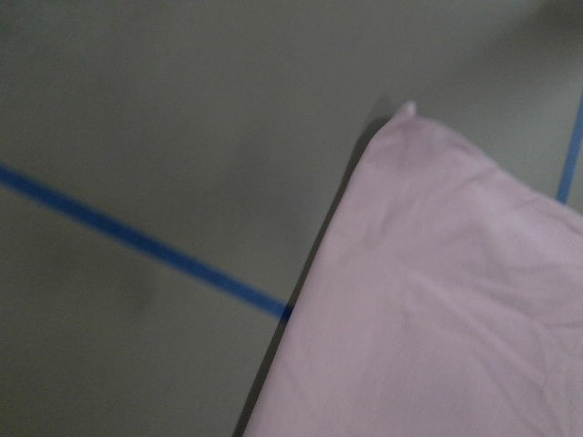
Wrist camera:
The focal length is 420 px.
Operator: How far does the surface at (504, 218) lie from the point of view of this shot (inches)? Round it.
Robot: 12in.
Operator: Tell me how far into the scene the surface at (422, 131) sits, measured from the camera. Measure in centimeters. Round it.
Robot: 31cm.
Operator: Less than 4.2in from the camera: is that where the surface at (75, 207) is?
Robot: No.
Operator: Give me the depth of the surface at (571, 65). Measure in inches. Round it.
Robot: 15in.
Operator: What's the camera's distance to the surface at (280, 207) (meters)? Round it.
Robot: 0.26m.
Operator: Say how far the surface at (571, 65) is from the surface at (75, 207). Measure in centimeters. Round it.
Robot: 41cm.
